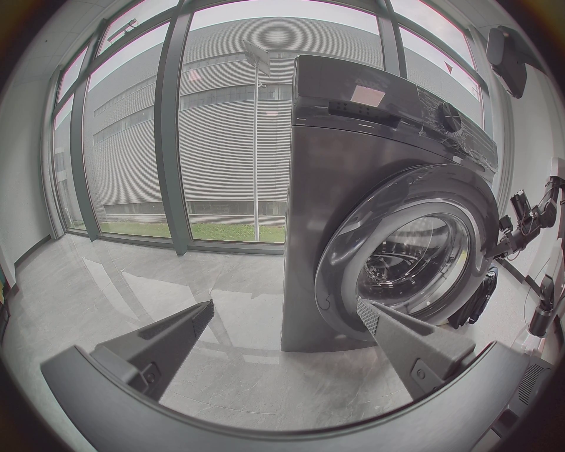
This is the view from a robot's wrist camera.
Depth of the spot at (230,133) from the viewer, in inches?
32.8 inches
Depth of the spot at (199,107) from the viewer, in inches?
29.8 inches
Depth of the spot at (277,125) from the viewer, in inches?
31.9 inches
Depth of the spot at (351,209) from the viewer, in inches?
9.6 inches
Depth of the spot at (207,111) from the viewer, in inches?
30.4 inches
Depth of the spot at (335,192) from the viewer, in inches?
9.3 inches
